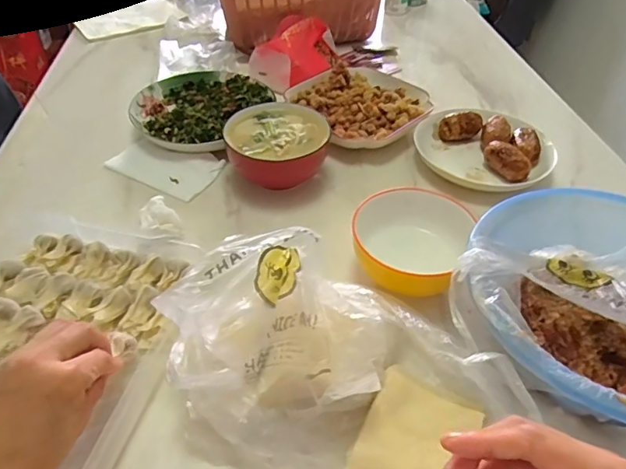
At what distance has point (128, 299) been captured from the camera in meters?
0.457

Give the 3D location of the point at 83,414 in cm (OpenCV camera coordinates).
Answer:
(-15.9, 12.6, 33.9)

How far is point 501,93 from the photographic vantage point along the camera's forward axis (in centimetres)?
79.6

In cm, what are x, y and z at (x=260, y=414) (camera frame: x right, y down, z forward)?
(-3.8, 13.1, 35.4)

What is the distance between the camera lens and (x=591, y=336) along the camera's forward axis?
42.2cm

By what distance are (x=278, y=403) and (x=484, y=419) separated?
6.36 inches

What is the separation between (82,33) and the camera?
895 mm

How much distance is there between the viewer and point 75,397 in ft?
1.027

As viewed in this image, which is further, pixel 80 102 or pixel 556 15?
pixel 556 15

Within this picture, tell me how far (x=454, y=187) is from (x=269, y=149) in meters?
0.237

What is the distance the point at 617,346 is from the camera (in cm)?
41.0

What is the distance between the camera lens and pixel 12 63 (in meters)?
1.682

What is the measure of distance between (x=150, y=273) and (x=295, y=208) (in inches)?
7.46

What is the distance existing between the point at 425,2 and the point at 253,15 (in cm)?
43.5

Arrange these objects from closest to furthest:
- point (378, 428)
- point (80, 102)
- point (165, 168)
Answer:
point (378, 428)
point (165, 168)
point (80, 102)

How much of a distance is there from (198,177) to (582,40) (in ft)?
6.066

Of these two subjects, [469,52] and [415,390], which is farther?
[469,52]

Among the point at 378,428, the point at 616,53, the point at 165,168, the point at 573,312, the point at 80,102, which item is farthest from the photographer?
the point at 616,53

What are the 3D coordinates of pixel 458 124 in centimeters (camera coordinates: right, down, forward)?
(19.7, -14.9, 65.7)

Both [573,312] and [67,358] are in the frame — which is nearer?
[67,358]

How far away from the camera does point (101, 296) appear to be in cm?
45.7

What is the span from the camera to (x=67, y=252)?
50.0 centimetres

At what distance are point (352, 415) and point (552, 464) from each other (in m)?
0.184
